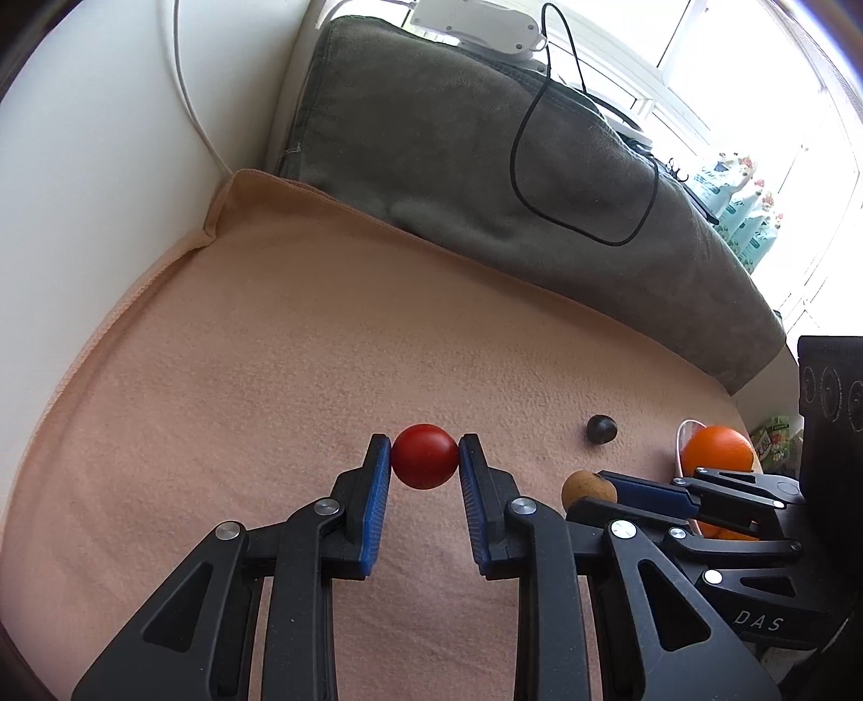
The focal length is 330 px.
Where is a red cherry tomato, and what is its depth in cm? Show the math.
Position in the image: (424, 458)
Opposite edges: (400, 433), (447, 480)
Span in pixels = √((447 - 400)² + (480 - 433)²) = 66 px
True span ≈ 2.4 cm
Distance from the camera = focal length · true span / span in pixels = 330 · 2.4 / 66 = 12.0 cm
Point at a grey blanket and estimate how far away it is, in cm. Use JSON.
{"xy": [405, 125], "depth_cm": 23.2}
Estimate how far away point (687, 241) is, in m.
0.260
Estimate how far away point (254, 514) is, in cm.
11.4
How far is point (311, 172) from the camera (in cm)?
25.1
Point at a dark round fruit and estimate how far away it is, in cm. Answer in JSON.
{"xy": [600, 429], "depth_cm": 21.5}
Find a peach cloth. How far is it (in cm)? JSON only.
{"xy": [247, 380], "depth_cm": 15.4}
